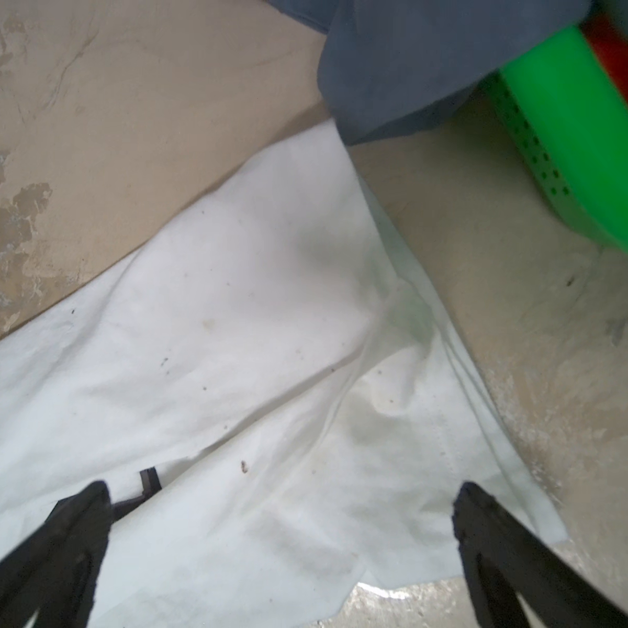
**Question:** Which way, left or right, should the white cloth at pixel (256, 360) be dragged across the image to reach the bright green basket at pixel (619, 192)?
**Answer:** Right

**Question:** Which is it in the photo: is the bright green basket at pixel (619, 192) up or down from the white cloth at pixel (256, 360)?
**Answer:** Up

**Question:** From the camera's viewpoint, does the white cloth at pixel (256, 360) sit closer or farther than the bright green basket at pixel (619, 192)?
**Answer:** Farther

